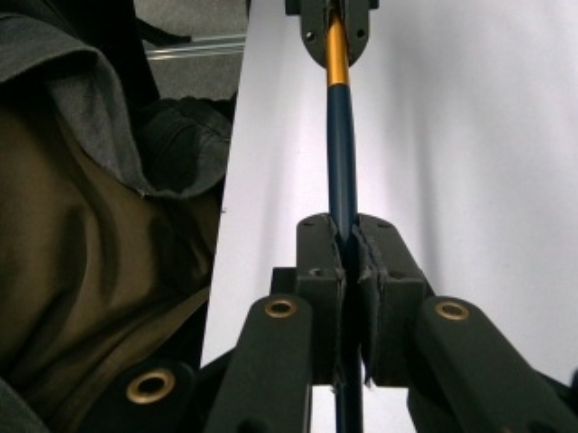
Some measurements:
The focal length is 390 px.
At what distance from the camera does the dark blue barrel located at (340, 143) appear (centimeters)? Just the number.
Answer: 10.0
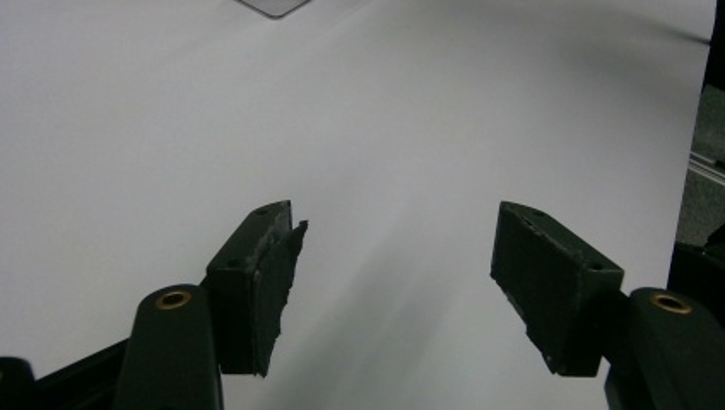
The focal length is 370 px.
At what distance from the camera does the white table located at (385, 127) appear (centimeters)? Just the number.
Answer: 24.5
